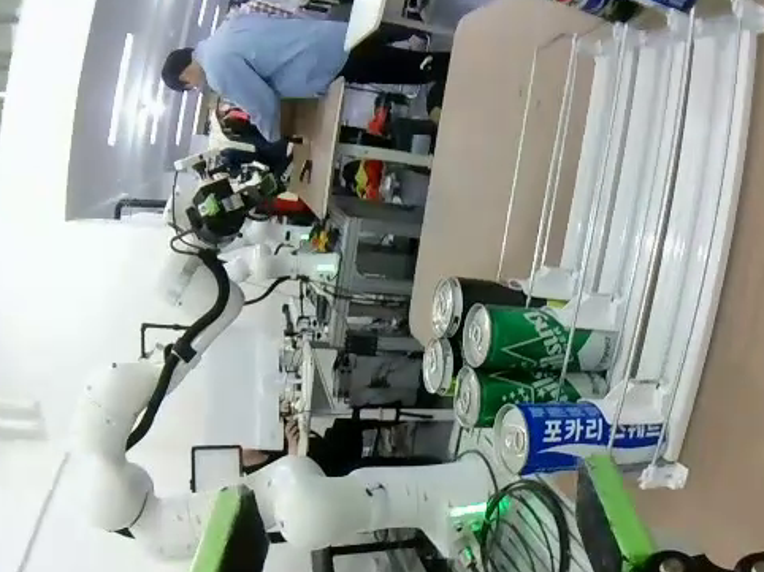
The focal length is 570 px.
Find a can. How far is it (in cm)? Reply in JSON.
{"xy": [538, 438], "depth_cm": 39.1}
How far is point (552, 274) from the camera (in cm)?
55.7
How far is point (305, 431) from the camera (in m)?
2.800
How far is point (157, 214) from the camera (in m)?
4.092
